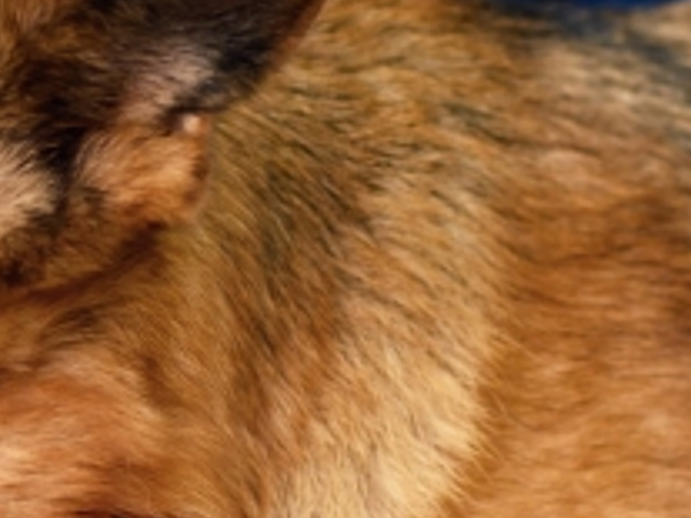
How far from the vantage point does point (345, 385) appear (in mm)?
2248

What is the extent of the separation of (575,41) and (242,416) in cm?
54

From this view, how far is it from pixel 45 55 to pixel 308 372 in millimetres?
436

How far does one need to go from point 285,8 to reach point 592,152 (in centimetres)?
64

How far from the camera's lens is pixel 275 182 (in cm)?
225

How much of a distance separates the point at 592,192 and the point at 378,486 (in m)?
0.34

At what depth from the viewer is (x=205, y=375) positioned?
2.14 metres

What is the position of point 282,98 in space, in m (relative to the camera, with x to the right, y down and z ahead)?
(-0.05, -0.13, 2.33)

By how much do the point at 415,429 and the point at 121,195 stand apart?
0.38 metres

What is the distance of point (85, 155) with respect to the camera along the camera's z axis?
197cm

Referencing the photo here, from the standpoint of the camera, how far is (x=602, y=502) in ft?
7.45

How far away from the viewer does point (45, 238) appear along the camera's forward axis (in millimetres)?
1978

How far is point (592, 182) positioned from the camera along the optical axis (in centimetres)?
240

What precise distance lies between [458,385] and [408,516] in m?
0.11

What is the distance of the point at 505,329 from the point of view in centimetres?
229

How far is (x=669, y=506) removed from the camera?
7.48ft

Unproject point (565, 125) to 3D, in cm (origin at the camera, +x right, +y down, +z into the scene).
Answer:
(19, -11, 244)

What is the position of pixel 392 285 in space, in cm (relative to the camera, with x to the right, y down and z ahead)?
(4, 2, 228)
